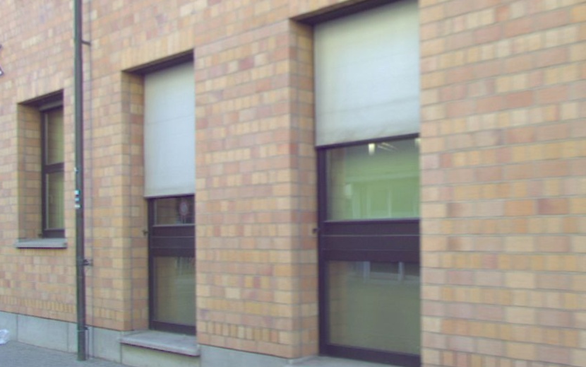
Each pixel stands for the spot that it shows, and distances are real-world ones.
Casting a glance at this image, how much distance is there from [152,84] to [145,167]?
989mm

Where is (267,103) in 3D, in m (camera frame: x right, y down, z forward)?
(-0.24, -0.75, 6.91)

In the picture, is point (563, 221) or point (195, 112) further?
point (195, 112)

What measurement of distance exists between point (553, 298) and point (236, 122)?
12.3 ft

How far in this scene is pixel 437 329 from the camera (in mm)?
6003

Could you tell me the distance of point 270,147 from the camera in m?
6.87

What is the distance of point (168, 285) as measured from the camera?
356 inches

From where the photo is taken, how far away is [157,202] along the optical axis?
8.93 metres

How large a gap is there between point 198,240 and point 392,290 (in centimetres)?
231

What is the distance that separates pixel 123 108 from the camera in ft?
29.1

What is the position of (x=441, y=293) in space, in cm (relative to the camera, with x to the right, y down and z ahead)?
(115, 83, 534)

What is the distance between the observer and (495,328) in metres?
4.97

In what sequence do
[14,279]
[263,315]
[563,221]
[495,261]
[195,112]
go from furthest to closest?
[14,279] > [195,112] > [263,315] > [495,261] > [563,221]

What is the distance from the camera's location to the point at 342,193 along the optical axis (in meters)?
6.94

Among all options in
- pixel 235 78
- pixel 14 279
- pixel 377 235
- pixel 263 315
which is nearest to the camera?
pixel 377 235

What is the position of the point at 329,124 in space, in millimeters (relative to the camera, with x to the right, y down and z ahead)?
(357, -549, 6756)

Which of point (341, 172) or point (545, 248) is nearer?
point (545, 248)

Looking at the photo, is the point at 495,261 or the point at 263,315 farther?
the point at 263,315

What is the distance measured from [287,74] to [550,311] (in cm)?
330

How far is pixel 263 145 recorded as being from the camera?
689cm

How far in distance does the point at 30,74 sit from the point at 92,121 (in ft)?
6.86

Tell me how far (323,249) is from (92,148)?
3.92m

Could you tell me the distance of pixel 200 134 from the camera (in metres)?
7.66
